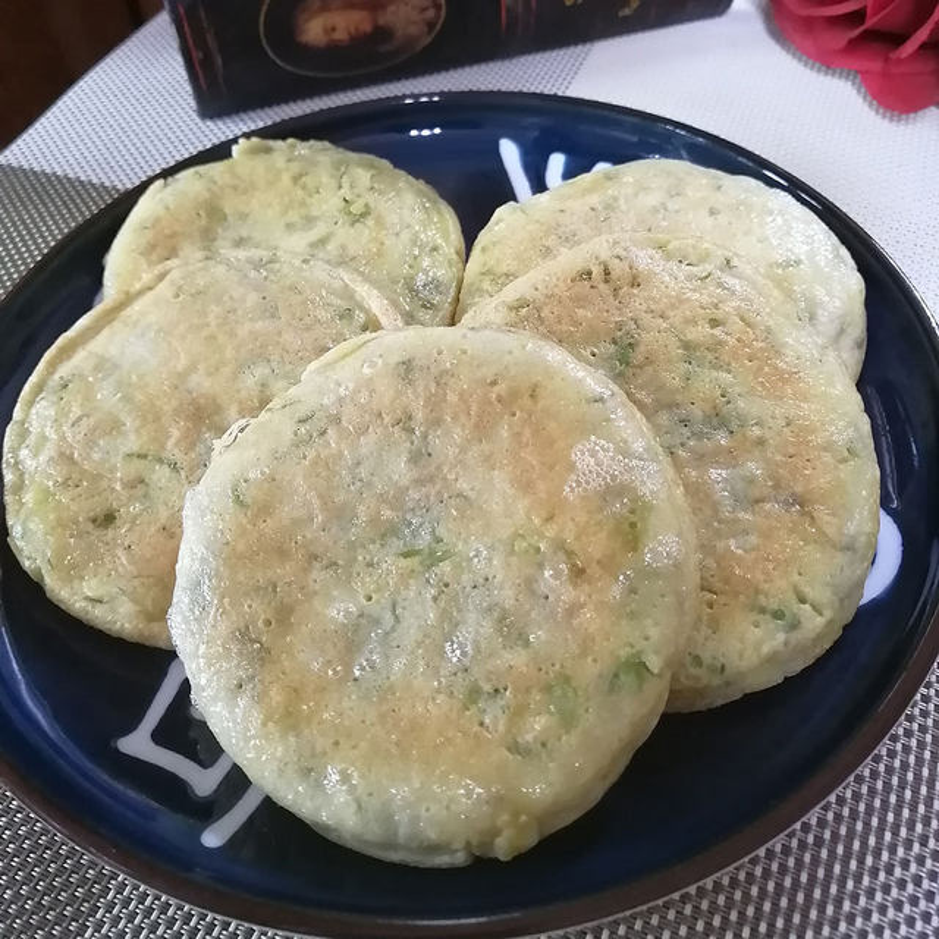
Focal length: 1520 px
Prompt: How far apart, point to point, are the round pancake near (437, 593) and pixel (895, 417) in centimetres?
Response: 11.8 centimetres

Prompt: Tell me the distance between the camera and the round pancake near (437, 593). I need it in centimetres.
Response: 28.4 centimetres

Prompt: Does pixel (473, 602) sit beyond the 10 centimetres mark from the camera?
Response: yes

